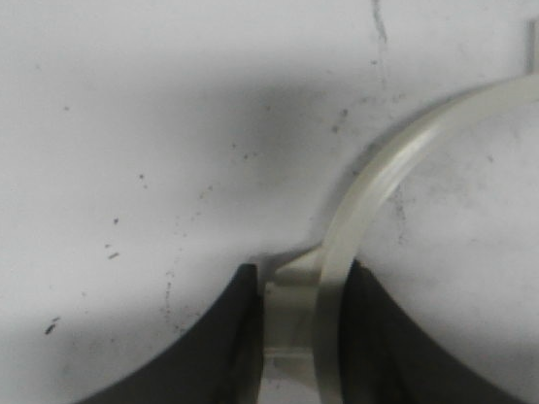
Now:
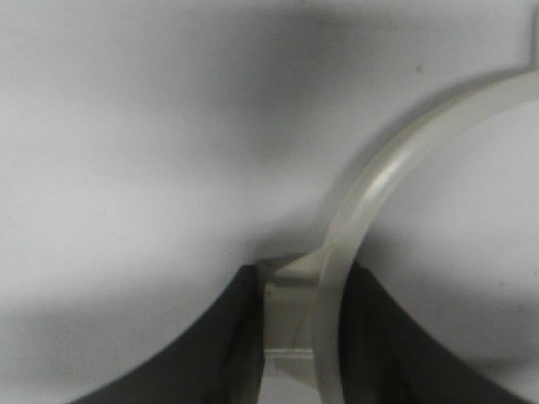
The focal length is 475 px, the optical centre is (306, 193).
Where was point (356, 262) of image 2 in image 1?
moved
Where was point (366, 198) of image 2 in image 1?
moved
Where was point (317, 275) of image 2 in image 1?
moved
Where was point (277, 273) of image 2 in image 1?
moved
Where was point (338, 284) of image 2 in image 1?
moved
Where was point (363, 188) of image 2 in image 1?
moved
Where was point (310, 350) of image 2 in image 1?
moved
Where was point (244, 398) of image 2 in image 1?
on the gripper
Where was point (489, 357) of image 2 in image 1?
out of view
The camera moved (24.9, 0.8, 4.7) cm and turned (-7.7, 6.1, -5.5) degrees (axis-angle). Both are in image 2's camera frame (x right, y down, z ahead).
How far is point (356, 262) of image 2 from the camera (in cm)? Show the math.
In image 1: it moved, so can't triangulate
Estimated depth: about 12.1 cm
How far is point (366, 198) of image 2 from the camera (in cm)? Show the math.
In image 1: it moved, so can't triangulate
Estimated depth: about 11.1 cm
